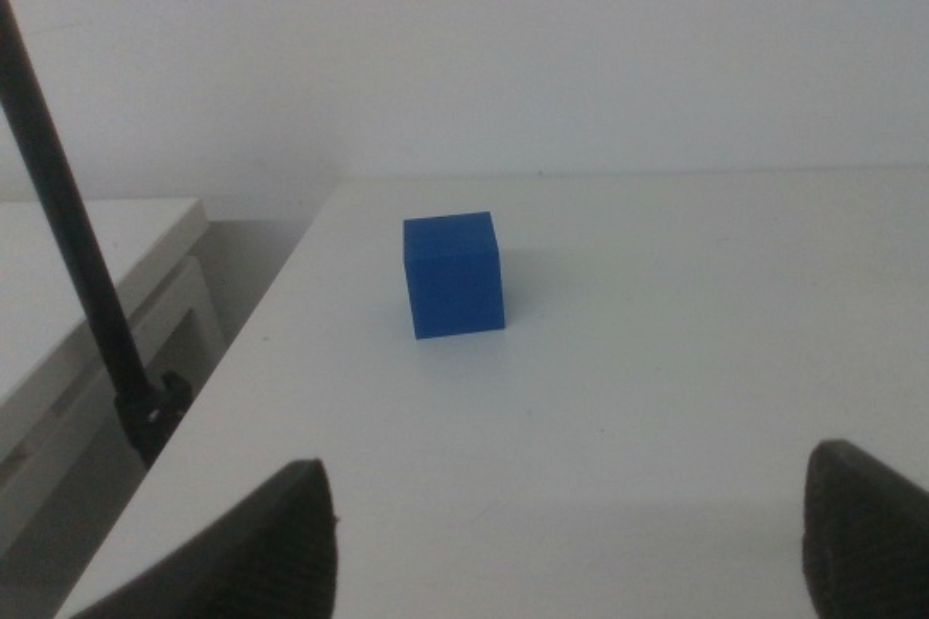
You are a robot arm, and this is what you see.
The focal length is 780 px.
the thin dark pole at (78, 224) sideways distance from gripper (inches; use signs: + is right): -11
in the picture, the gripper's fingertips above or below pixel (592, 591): above
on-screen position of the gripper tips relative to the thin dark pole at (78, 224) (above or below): below
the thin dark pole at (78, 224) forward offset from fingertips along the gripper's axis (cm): 33
